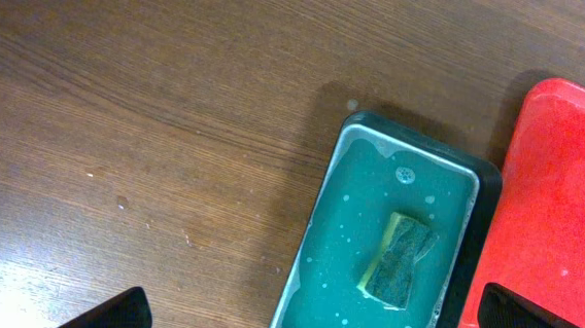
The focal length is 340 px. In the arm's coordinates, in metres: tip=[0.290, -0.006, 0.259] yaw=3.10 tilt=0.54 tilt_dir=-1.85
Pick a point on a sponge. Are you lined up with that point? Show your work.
Sponge: pixel (409, 237)
Going straight down, the gripper lands at: (280, 232)
Offset right in the image ≈ 0.138 m
Offset up in the image ≈ -0.003 m
Image right, in the arm's axes = (cos(yaw), sin(yaw)) = (cos(3.10), sin(3.10)) = (-0.999, 0.042)
Image up, in the arm's axes = (-sin(yaw), cos(yaw)) = (-0.042, -0.999)
Move = offset right × image right + offset up × image up = 0.138 × (-0.999, 0.042) + (-0.003) × (-0.042, -0.999) = (-0.138, 0.009) m
Goal = tip + move = (0.290, -0.006) + (-0.138, 0.009) = (0.152, 0.003) m
Distance to move = √((-0.138)² + 0.009²) = 0.138 m
Lined up (within 0.02 m)? 0.138 ≥ 0.02, so no
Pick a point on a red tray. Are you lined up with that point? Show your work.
Red tray: pixel (564, 255)
Going straight down, the gripper lands at: (280, 232)
Offset right in the image ≈ 0.349 m
Offset up in the image ≈ -0.027 m
Image right, in the arm's axes = (cos(yaw), sin(yaw)) = (cos(3.10), sin(3.10)) = (-0.999, 0.042)
Image up, in the arm's axes = (-sin(yaw), cos(yaw)) = (-0.042, -0.999)
Move = offset right × image right + offset up × image up = 0.349 × (-0.999, 0.042) + (-0.027) × (-0.042, -0.999) = (-0.348, 0.042) m
Goal = tip + move = (0.290, -0.006) + (-0.348, 0.042) = (-0.058, 0.036) m
Distance to move = √((-0.348)² + 0.042²) = 0.351 m
Lined up (within 0.02 m)? 0.351 ≥ 0.02, so no
